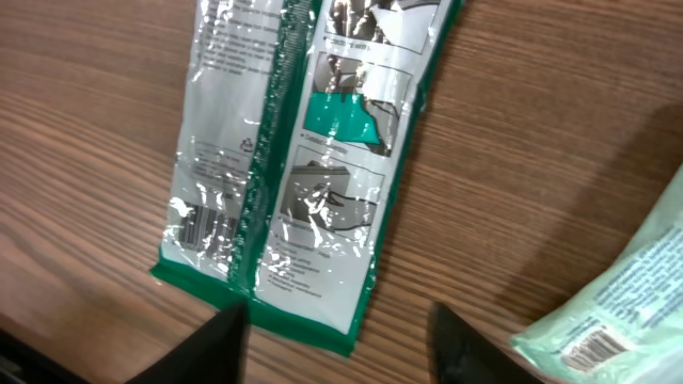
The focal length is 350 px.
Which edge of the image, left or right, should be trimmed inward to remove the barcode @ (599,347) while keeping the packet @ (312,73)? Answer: right
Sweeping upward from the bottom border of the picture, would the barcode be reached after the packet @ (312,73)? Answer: no
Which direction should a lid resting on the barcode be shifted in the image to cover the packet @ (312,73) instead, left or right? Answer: left
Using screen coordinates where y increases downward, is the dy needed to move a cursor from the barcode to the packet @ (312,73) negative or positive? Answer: negative
